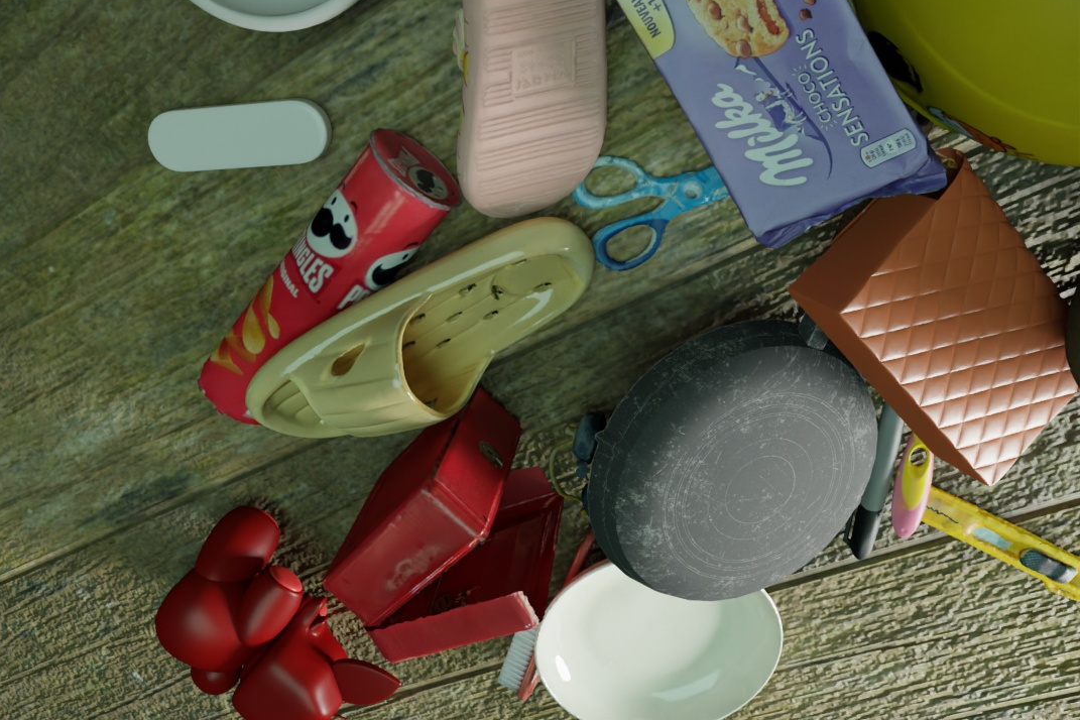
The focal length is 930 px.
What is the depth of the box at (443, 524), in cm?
64.8
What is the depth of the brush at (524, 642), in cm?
73.4
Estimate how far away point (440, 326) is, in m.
0.58
